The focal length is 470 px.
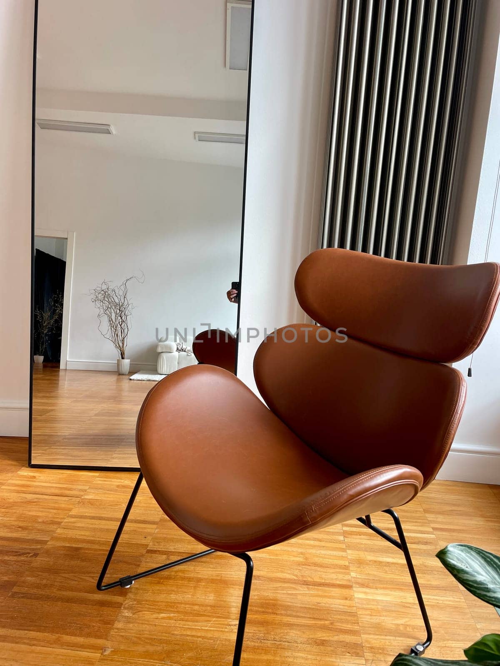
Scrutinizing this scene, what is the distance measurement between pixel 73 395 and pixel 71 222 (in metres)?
0.76

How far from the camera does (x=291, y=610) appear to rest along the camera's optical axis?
126 cm

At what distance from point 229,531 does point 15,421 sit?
1845 mm

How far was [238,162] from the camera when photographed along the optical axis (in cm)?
206

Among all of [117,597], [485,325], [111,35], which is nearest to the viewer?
[485,325]

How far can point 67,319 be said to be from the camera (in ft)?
6.75

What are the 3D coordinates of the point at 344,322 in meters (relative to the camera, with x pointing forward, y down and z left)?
(1.39, -0.03, -0.28)

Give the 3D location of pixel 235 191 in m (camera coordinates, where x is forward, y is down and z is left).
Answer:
(2.06, -0.62, 0.06)

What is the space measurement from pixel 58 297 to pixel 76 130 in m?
0.72

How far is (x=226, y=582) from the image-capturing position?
1.35 meters

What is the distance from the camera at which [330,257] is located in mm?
1448

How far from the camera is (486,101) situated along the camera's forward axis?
1.93m

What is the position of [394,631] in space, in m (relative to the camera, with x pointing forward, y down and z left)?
(1.20, 0.76, -0.37)

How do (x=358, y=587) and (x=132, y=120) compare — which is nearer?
(x=358, y=587)

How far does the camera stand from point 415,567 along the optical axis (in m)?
1.48

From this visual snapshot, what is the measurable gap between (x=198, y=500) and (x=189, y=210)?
4.52ft

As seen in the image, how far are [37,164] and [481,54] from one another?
195 centimetres

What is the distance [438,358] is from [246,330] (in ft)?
3.73

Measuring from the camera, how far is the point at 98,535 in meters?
1.54

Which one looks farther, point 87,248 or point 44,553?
point 87,248

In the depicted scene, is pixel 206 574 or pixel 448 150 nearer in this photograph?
pixel 206 574

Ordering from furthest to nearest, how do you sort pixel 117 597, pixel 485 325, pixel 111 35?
pixel 111 35 > pixel 117 597 > pixel 485 325

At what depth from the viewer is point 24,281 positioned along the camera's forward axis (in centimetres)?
220
